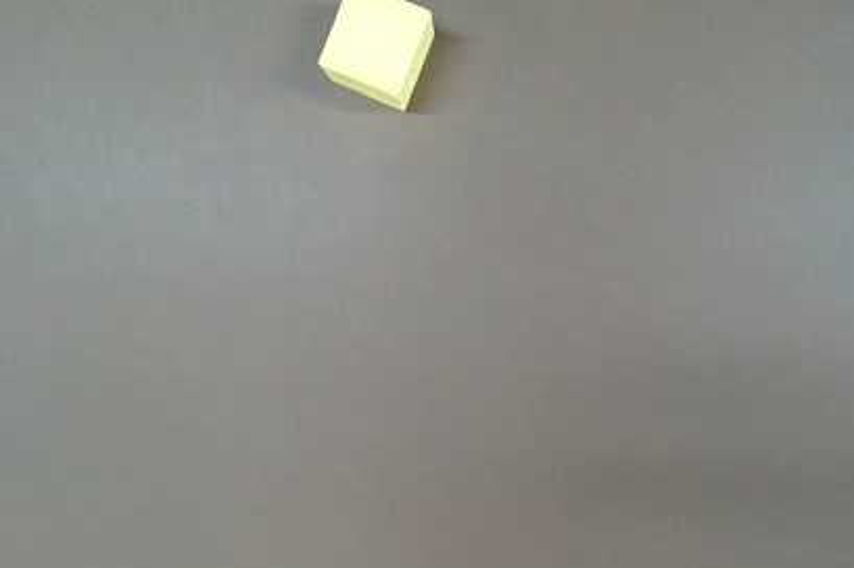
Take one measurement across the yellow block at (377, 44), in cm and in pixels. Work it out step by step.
True size ≈ 6.6 cm
Endpoints: (333, 27), (422, 61)
Apparent size = √((422 − 333)² + (61 − 27)²) = 95 px
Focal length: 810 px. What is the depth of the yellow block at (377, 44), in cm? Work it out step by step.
Distance = focal length × true size ÷ apparent size = 810 × 6.6 ÷ 95 = 56.3 cm
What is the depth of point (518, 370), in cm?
65.4
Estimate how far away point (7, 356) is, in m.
0.651
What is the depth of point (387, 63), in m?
0.563
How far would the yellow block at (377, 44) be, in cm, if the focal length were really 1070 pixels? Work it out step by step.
Distance = focal length × true size ÷ apparent size = 1070 × 6.6 ÷ 95 = 74.3 cm
